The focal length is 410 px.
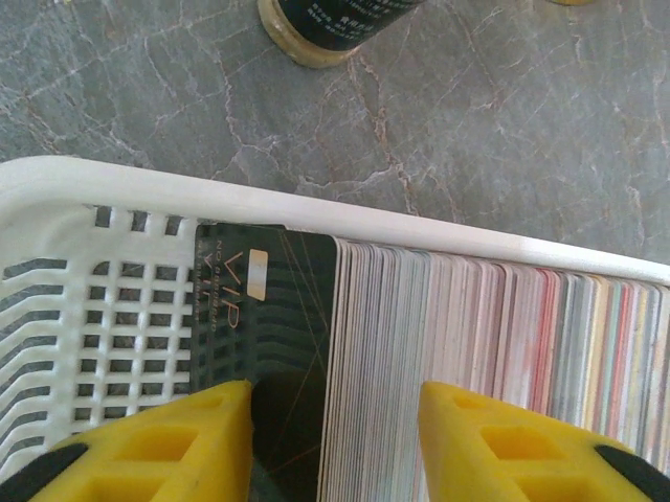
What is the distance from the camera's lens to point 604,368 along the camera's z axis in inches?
5.55

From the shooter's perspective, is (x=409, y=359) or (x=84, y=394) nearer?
(x=409, y=359)

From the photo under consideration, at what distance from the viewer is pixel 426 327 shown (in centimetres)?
10.4

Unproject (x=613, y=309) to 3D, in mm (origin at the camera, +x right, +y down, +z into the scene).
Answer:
(96, 21, 141)

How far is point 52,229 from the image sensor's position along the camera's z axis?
10.3 cm

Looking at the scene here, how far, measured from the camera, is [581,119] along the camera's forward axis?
0.700 ft

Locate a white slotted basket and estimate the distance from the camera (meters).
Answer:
[314,214], 0.106 meters

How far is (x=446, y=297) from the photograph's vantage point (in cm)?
10.7

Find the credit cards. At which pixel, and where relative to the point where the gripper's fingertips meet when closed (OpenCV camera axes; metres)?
(471,335), offset (0.036, -0.011, 0.018)

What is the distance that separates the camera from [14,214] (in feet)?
0.27

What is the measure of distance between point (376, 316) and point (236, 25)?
106 mm

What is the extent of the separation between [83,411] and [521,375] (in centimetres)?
13.2

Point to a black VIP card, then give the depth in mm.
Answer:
(267,303), 94 mm

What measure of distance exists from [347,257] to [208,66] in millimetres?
85

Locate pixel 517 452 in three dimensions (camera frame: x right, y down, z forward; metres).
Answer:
(0.032, 0.037, 0.072)

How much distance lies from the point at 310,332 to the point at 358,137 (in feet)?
0.30

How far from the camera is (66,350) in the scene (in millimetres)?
119

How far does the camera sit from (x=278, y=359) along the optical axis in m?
0.09

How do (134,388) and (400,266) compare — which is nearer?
(400,266)
